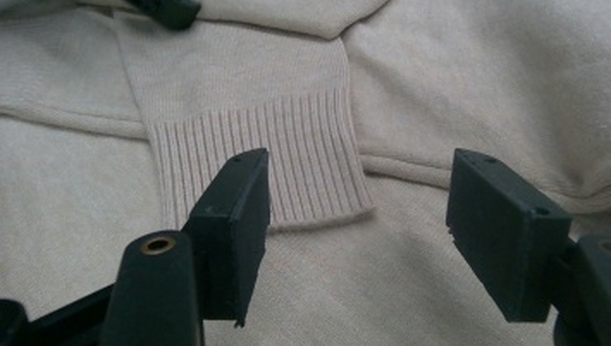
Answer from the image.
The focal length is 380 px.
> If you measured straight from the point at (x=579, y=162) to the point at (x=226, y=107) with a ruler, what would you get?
0.140m
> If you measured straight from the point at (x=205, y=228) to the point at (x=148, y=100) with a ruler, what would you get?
0.125m
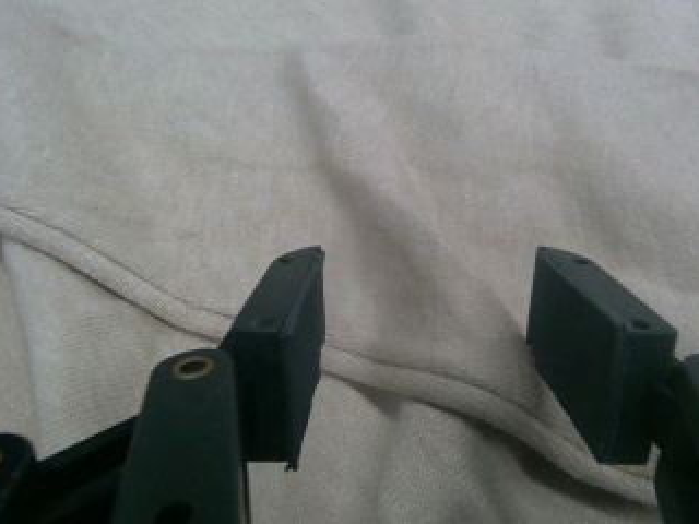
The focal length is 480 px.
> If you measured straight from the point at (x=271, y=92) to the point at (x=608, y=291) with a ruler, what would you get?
0.143m
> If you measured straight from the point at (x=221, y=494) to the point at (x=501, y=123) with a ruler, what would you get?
0.143m
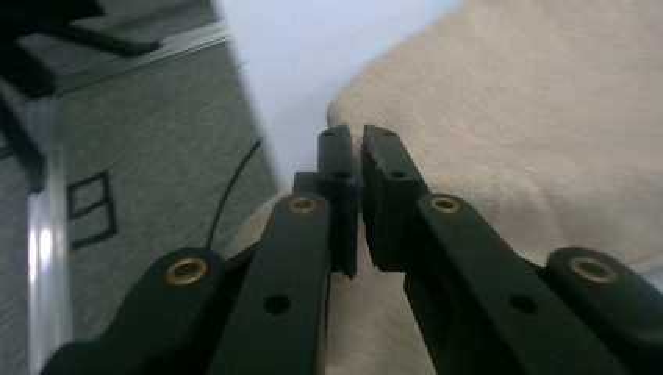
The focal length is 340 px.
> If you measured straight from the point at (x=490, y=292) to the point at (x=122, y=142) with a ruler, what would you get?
1.280m
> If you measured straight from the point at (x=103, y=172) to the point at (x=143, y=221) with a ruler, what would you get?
0.232m
